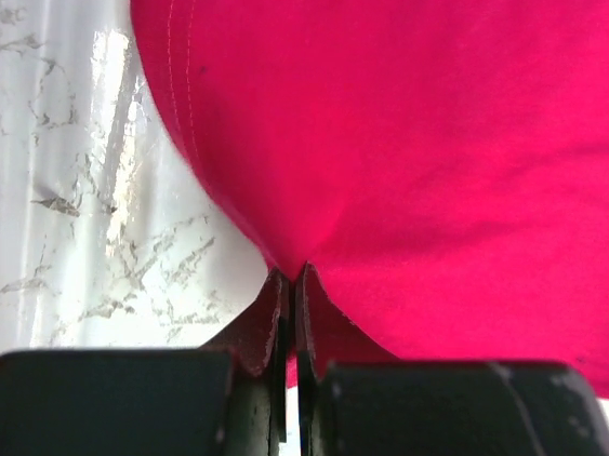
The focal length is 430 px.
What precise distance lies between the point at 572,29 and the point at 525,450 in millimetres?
179

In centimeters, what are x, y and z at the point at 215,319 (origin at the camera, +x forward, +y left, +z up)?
(18.1, 3.8, -3.9)

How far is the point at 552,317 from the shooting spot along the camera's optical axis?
0.220m

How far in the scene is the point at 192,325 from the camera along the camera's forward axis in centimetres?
18.0

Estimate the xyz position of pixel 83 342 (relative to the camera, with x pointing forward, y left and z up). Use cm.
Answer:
(17.3, 9.1, -4.7)

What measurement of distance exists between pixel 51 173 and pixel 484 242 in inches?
6.88

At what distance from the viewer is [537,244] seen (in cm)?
19.8

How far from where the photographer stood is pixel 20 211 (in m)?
0.145

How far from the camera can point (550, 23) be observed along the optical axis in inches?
6.11

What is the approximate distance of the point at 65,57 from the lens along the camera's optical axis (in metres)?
0.127

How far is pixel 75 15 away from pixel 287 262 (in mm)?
110

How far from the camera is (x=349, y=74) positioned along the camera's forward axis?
14.9 centimetres

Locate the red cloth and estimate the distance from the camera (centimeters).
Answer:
(400, 124), 16.0 centimeters

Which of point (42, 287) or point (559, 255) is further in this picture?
point (559, 255)

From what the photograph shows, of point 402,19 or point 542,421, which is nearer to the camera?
point 542,421

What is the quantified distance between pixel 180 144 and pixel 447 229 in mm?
114

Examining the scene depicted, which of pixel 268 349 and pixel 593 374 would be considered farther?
pixel 593 374

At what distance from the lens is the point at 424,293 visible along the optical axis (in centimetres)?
19.5
